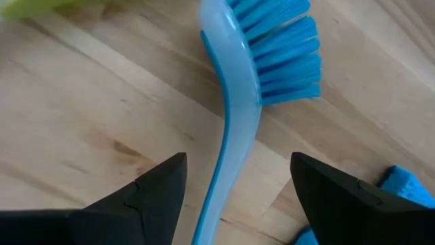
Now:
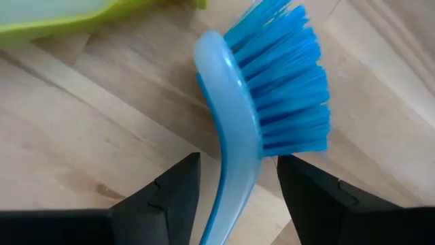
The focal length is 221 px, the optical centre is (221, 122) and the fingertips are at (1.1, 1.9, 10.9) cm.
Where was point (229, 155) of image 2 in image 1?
[231, 104]
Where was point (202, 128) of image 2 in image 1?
[207, 88]
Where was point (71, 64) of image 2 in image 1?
[88, 31]
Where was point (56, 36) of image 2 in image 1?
[75, 4]
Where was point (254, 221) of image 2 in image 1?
[257, 176]
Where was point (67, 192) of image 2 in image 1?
[87, 150]
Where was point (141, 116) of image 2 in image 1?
[152, 77]
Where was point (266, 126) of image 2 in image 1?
[262, 76]
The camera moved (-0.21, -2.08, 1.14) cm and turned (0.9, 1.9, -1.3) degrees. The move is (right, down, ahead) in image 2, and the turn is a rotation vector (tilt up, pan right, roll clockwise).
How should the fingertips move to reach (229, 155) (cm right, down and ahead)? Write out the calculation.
Match in image 1: (231, 104)
Lens distortion: small
Corrected for the turn = (231, 104) rotated by (-0.9, -1.9, 1.3) degrees = (224, 108)
Shift in y = 108 - 155 = -47 px
Pixels from centre = 108 - 122 = -14 px
Depth = (focal length * move down - pixels from centre * move ahead) / shift = (221 * (-2.08) - (-14) * 1.14) / (-47) = (-459.68 - (-15.96)) / (-47) = -443.72 / (-47) = 9.4 cm
Right of the camera = (x - centre x) * depth / focal length = (229 - 221) * 9.4 / 221 = 0.3 cm
Down from the camera = (y - centre y) * depth / focal length = (155 - 122) * 9.4 / 221 = 1.4 cm
From the fingertips = (right, down, depth) - fingertips = (0.3, 1.4, 9.4) - (1.1, 1.9, 10.9) = (-0.8, -0.5, -1.5) cm
Is that point where the fingertips would close? yes
